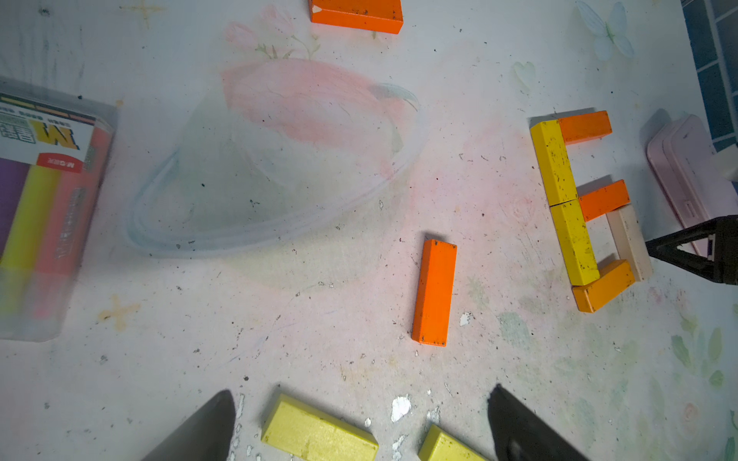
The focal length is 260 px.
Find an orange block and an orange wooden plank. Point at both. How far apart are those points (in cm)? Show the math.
Orange block: pixel (439, 252), depth ≈ 24.0 cm
Orange wooden plank: pixel (375, 18), depth ≈ 24.3 cm
Difference across the image ≈ 21.4 cm
Depth difference = 24.3 − 24.0 = 0.3 cm
Distance = √(difference across the image² + depth difference²) = √(21.4² + 0.3²) = 21.4 cm
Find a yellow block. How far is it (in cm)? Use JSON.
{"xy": [303, 431], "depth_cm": 19.5}
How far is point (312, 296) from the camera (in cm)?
21.8
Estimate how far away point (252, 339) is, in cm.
20.2
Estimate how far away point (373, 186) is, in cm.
24.1
